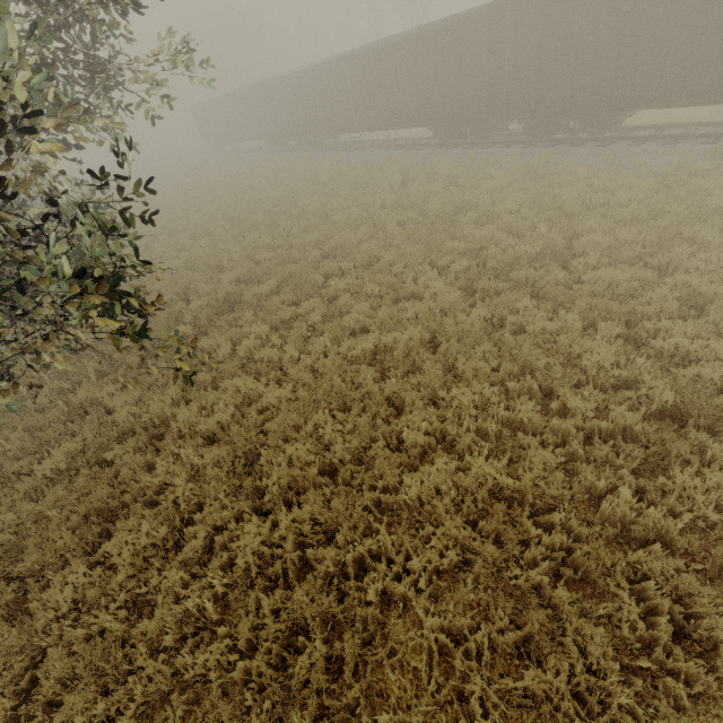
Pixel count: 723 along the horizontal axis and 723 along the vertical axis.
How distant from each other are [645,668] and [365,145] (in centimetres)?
2648

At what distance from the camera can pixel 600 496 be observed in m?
4.45

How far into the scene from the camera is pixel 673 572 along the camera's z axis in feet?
11.1

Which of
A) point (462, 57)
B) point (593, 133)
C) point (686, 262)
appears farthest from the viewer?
point (462, 57)

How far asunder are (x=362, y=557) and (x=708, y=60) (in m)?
15.8

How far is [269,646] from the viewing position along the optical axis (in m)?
3.76

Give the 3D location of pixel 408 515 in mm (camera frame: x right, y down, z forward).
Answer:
(616, 2026, 4750)

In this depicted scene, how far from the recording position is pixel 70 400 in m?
7.43

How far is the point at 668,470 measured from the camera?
13.6ft

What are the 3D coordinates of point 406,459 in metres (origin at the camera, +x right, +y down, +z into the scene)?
(0.64, 1.39, 5.14)

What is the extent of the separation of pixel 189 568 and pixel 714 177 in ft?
47.9

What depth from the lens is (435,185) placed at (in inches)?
567

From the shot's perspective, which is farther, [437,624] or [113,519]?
[113,519]

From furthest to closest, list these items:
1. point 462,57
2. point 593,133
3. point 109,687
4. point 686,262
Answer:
1. point 462,57
2. point 593,133
3. point 686,262
4. point 109,687

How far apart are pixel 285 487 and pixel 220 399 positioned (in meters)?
2.88

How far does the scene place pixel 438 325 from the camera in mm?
7098

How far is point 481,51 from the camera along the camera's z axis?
14.6m

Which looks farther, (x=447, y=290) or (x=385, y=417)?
(x=447, y=290)

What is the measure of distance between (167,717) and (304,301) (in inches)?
302

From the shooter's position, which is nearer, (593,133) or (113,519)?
(113,519)

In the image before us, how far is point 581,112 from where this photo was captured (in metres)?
13.1

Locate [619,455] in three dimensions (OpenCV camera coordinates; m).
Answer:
(3.43, 1.25, 4.80)

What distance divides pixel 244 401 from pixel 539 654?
5.42 meters
